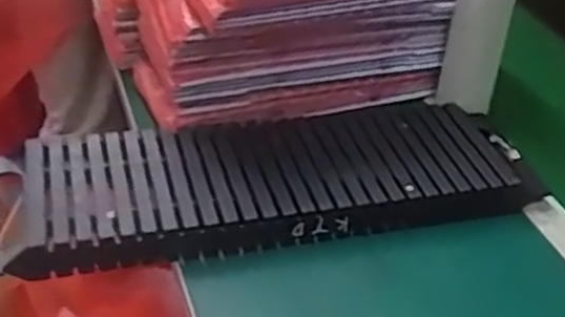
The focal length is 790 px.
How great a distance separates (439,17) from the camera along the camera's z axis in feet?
2.566

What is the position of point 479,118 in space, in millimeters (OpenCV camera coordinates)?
(200, -41, 792)

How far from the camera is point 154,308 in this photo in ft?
4.186

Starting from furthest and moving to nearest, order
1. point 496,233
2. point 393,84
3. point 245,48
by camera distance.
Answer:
1. point 393,84
2. point 245,48
3. point 496,233

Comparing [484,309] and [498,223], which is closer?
[484,309]

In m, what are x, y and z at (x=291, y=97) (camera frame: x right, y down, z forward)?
(0.009, -0.061, 0.788)

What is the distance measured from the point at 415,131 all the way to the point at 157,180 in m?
0.243

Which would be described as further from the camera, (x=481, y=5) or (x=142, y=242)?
(x=481, y=5)

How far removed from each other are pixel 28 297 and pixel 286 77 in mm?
698

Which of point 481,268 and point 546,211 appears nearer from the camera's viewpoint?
point 481,268

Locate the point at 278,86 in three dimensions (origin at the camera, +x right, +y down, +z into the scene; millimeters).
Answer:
(-4, -70, 775)

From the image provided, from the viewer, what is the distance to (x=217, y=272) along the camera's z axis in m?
0.618

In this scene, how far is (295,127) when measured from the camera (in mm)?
713

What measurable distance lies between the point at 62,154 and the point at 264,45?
203mm

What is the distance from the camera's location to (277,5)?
2.291 ft

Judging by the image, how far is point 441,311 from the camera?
574 millimetres

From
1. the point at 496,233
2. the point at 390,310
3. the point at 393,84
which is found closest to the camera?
the point at 390,310

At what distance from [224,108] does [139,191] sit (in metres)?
0.123

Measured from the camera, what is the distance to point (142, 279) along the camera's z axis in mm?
1299

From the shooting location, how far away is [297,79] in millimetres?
780

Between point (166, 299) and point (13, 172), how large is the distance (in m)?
0.644

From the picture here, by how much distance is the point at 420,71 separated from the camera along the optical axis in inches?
32.42

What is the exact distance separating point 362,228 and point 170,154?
0.610 ft
